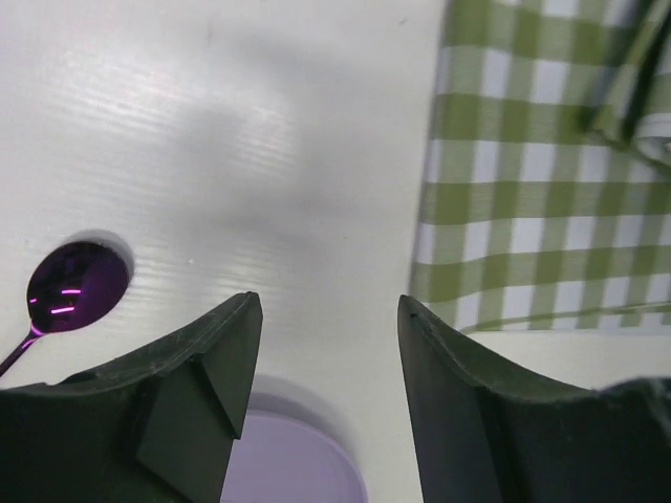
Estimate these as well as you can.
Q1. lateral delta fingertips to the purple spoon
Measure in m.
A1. Left by 0.118 m

